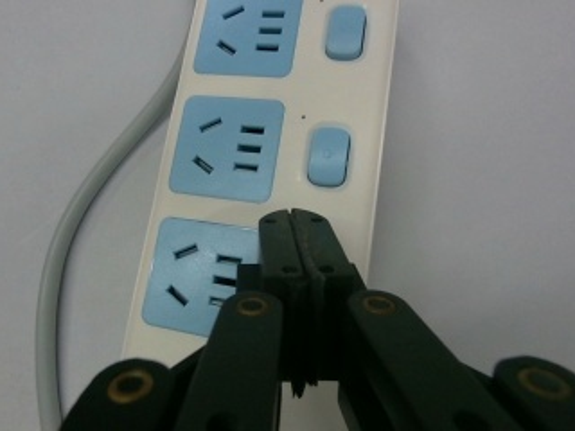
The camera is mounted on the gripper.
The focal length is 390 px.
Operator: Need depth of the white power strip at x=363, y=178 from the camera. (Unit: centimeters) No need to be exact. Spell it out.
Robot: twelve centimetres
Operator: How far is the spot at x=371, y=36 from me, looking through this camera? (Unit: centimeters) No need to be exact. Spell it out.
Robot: thirteen centimetres
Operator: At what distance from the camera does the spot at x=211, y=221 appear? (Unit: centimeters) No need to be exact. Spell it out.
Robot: twelve centimetres
